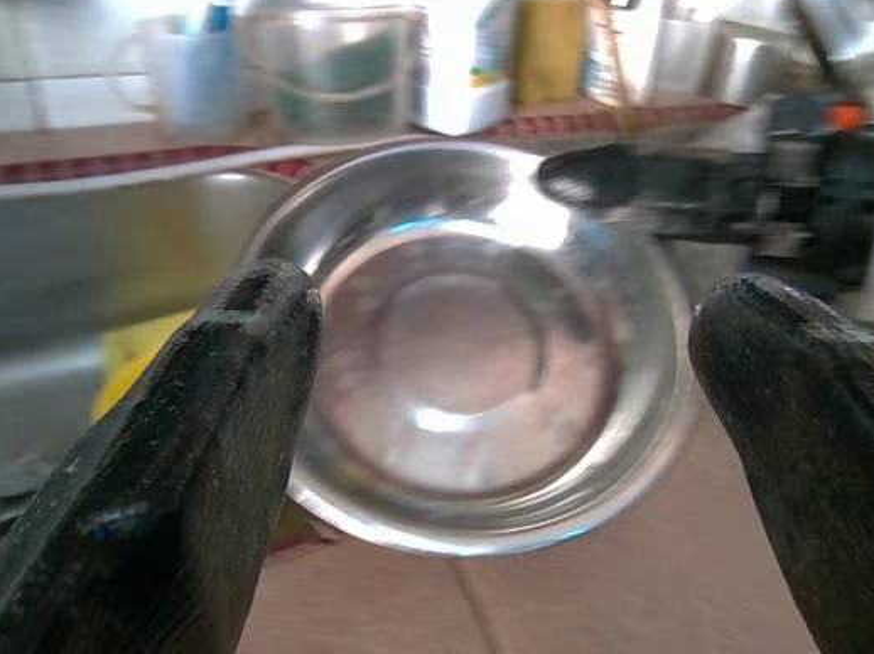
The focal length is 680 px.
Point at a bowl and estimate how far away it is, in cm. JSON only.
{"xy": [501, 402], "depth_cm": 22.2}
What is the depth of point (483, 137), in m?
0.56
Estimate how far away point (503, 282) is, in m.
0.24
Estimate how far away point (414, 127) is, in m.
0.56
